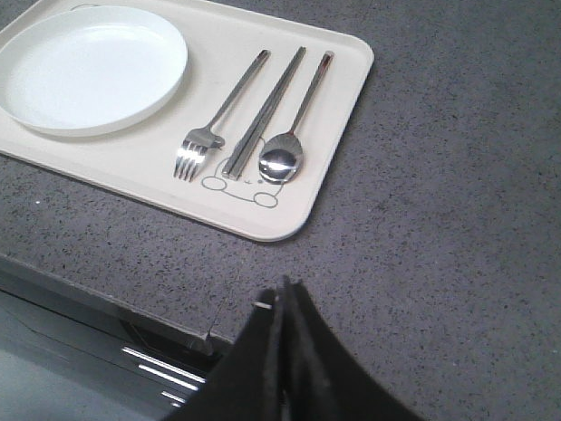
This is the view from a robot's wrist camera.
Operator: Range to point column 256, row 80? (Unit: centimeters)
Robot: About 45.1 cm
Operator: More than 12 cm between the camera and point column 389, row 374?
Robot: Yes
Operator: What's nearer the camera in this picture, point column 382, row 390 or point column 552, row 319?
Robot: Point column 382, row 390
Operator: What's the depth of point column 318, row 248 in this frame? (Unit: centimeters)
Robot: About 34.4 cm
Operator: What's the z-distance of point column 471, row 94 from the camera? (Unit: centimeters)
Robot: About 44.5 cm
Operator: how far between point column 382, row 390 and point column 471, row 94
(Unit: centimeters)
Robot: About 43.7 cm
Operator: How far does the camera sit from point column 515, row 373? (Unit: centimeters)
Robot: About 29.5 cm
